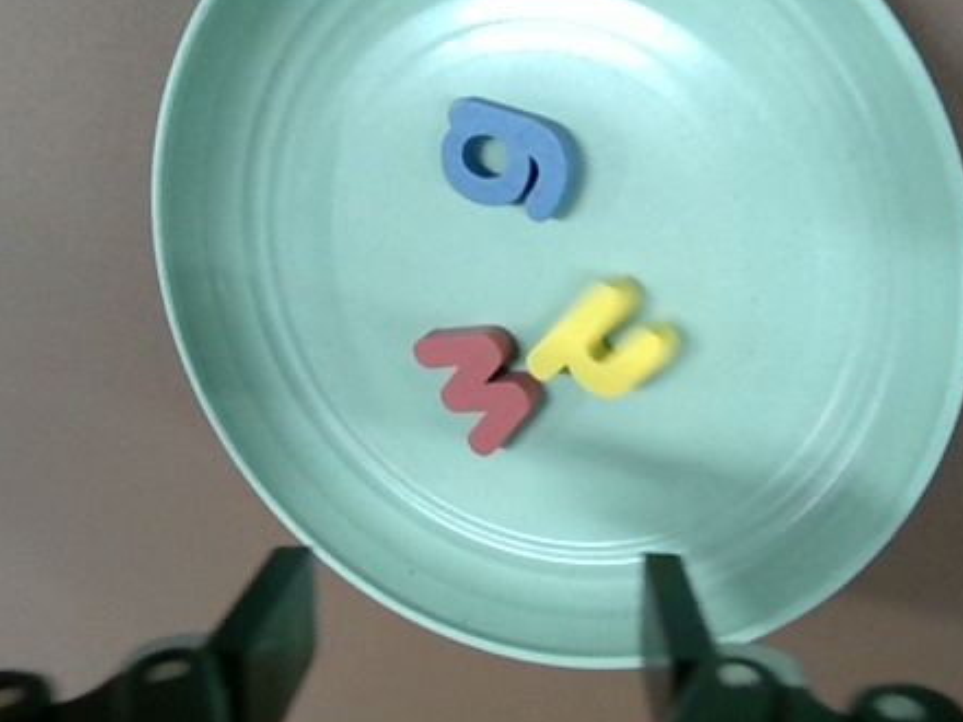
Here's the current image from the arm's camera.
**Question:** Using the usual image convention with the origin at the top-left corner, which has a greater row index: the red letter seen at x=480, y=379 or the rounded blue letter seen at x=508, y=158?
**Answer:** the red letter

**Question:** If pixels are streamed from the bottom row upward, does the yellow letter seen at x=600, y=342 arrive after the rounded blue letter seen at x=508, y=158?
**Answer:** no

**Question:** From the viewpoint of someone looking back toward the camera, is the green plate seen at x=283, y=47 on their left or right?
**Answer:** right

